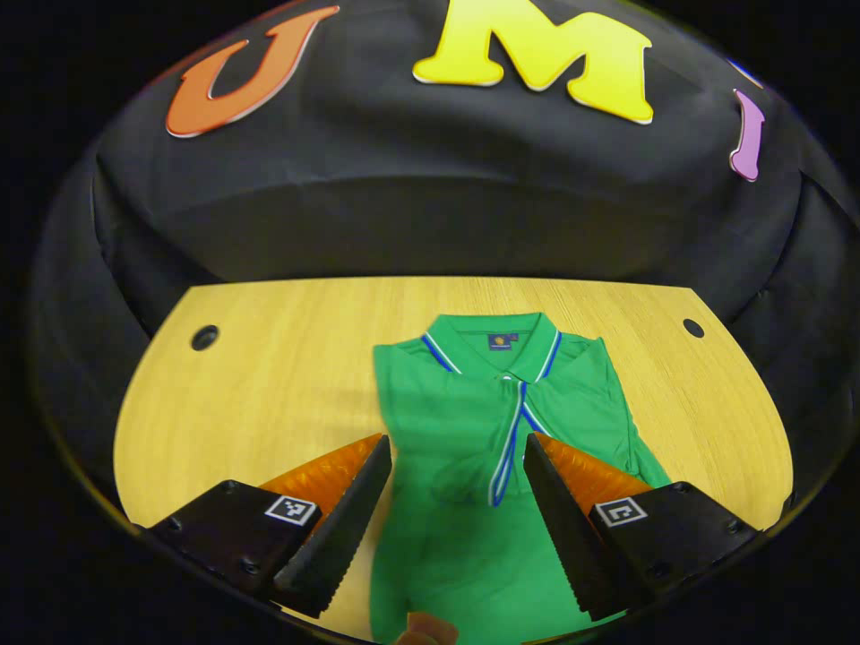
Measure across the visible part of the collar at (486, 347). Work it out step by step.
Physical size ≈ 15.4 cm
Edge pixels: (429, 347), (556, 347)
Size in the image = 556 - 429 = 127 px
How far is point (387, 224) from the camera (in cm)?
36.0
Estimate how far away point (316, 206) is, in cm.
32.0
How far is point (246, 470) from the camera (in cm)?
18.9
